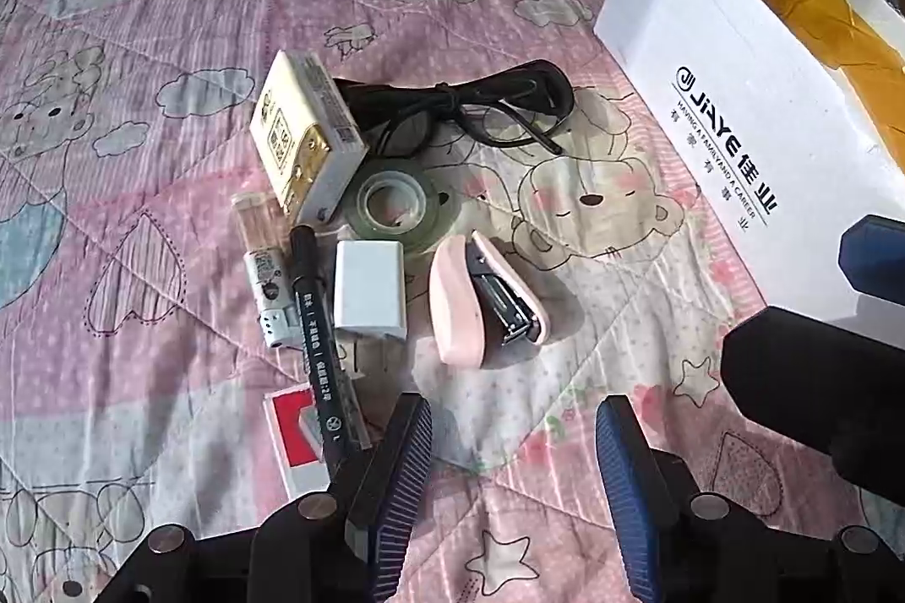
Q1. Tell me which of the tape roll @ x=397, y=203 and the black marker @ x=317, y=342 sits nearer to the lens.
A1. the black marker

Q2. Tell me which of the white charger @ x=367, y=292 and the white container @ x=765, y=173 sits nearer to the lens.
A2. the white charger

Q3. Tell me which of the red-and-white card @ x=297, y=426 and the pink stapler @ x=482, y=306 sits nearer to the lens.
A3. the red-and-white card

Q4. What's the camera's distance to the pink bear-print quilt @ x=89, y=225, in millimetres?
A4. about 212 mm

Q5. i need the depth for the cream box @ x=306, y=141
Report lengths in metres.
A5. about 0.209 m

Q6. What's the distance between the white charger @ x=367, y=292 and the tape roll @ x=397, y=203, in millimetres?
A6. about 61 mm

